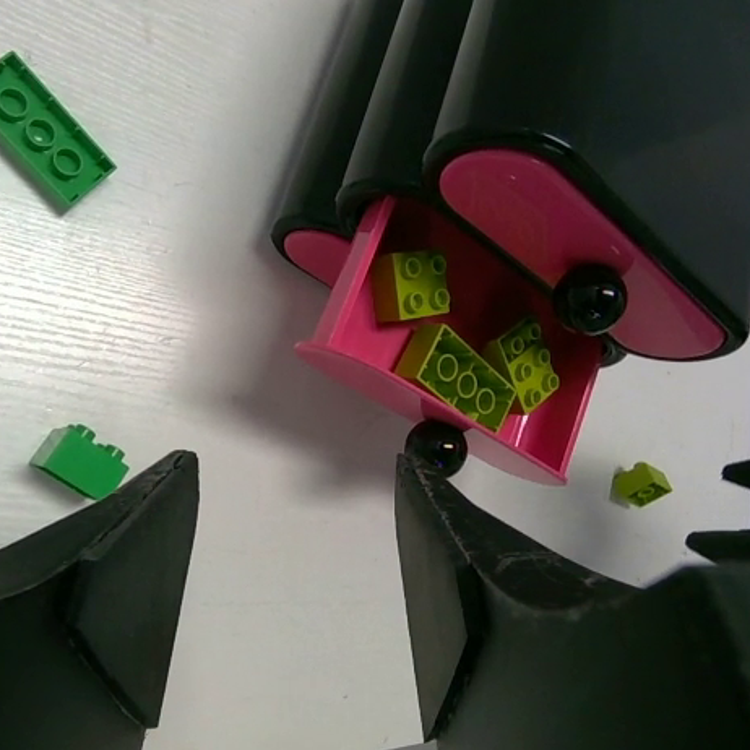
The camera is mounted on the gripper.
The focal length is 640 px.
Making a two-panel strip of the yellow-green lego near 439,361 and the green lego near 10,101 arranged as they are in the photo, which panel goes on the left, the green lego near 10,101 or the yellow-green lego near 439,361?
the green lego

If someone pokes the left side of the yellow-green lego near 439,361 from the camera's perspective, does it slide farther or closer with respect to the green lego near 10,101?
farther

